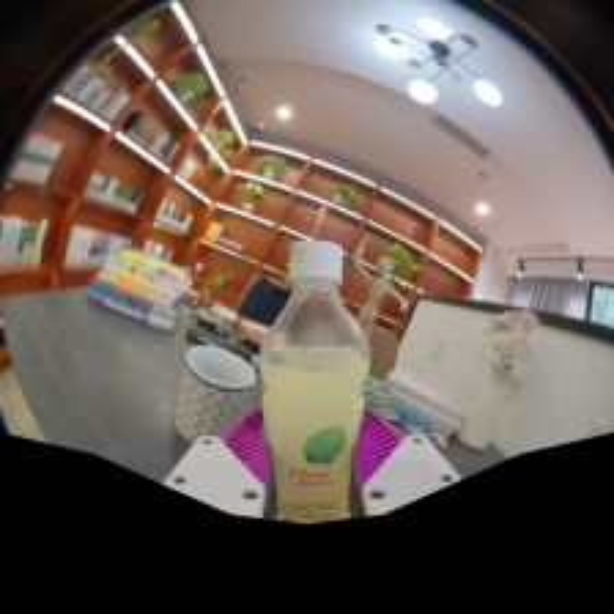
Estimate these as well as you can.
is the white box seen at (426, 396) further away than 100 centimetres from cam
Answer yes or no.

No

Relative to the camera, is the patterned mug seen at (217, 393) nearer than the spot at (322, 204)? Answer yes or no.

Yes

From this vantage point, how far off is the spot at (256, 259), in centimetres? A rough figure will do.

256 centimetres

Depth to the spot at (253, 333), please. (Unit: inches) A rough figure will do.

21 inches

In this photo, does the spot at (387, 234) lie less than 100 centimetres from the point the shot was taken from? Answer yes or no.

No

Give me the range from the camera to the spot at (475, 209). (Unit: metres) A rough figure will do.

1.97 metres

